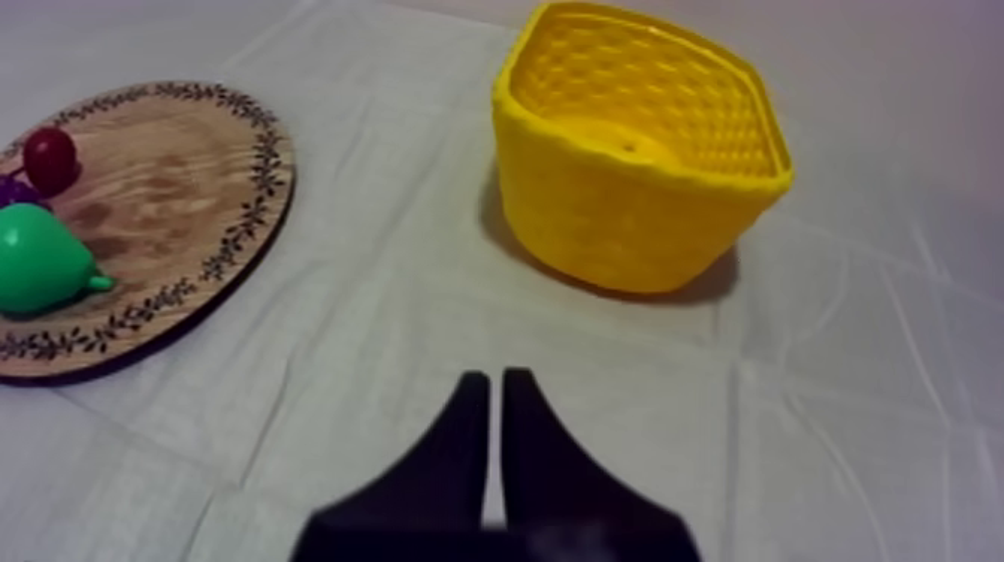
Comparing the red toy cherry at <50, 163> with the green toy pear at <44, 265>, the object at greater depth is the red toy cherry.
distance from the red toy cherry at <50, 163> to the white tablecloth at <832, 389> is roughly 22.5 inches
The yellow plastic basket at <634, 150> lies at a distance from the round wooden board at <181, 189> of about 13.8 inches.
